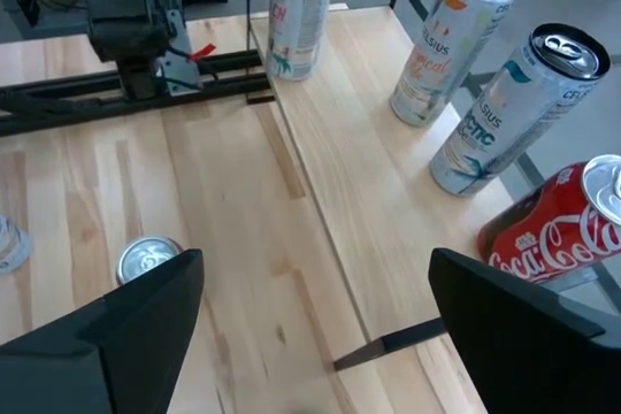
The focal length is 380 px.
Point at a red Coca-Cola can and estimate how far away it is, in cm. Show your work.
Location: (587, 217)
Edge pixels: (552, 177), (586, 265)
Size in pixels = sqrt((586 - 552)**2 + (265 - 177)**2) = 94 px
True size ~ 6.4 cm
Distance from the camera = focal length * true size / size in pixels = 380 * 6.4 / 94 = 25.9 cm
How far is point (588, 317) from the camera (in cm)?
6.5
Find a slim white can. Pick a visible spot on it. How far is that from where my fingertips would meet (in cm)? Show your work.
Where the fingertips would meet: at (325, 267), depth ~ 10.9 cm
Slim white can: at (290, 41), depth ~ 37.9 cm
Ahead = object depth - fingertip depth = 37.9 - 10.9 = 27.0 cm
Right of the fingertips ~ -1.0 cm
Down from the fingertips ~ -18.2 cm
Straight-line distance = sqrt(ahead**2 + right**2 + down**2) = sqrt(27.0**2 + (-1.0)**2 + (-18.2)**2) = 32.6 cm
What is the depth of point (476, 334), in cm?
8.6
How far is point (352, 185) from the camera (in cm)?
36.5
